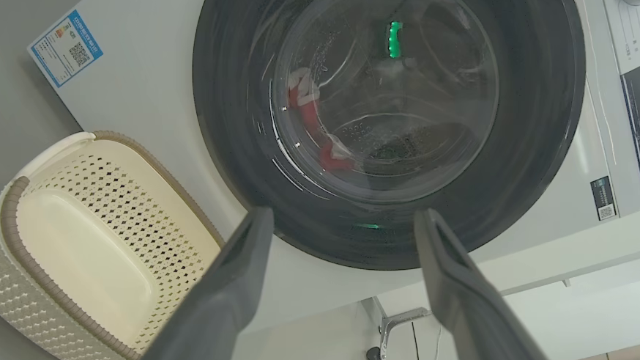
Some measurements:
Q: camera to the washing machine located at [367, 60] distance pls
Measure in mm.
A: about 505mm
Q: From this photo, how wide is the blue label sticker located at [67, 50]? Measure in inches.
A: about 2.5in
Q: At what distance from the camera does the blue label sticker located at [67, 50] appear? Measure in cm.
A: about 47.2cm
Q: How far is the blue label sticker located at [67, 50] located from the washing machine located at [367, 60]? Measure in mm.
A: about 409mm
